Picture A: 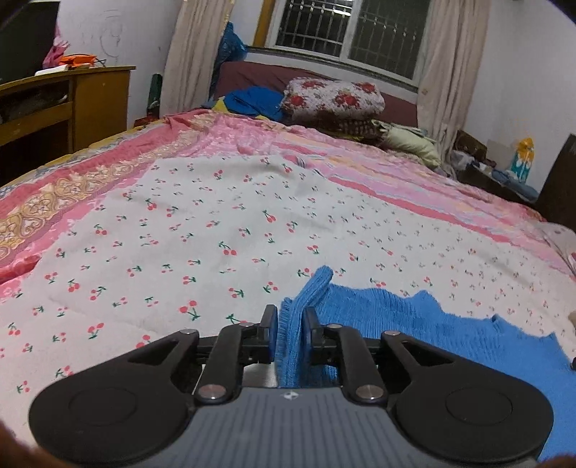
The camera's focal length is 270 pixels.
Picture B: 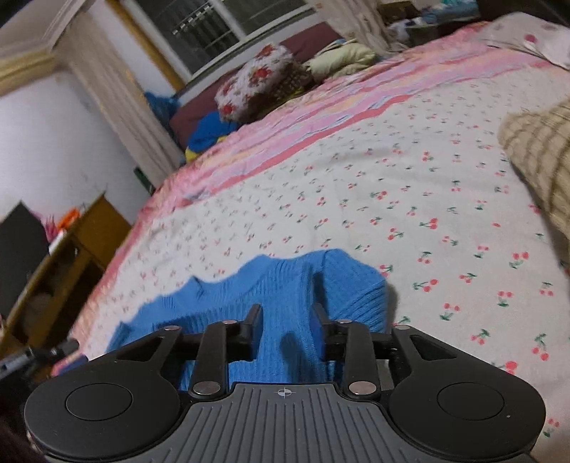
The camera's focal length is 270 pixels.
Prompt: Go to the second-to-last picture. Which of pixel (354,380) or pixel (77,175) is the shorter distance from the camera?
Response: pixel (354,380)

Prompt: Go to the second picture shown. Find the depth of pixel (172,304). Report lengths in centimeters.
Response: about 33.0 centimeters

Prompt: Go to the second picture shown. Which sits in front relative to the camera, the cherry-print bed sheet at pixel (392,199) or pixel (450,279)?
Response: pixel (450,279)

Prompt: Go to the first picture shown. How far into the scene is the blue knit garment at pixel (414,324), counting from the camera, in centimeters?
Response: about 21.2 centimeters

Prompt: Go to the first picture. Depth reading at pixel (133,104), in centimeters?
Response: about 162.8 centimeters

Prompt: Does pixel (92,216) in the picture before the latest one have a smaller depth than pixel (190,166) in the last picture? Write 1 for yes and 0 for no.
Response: 1

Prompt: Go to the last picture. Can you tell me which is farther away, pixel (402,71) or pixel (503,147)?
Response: pixel (402,71)

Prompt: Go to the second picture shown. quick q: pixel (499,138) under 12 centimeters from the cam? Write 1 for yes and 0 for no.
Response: 0

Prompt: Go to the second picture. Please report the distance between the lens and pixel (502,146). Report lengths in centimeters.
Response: about 21.7 centimeters

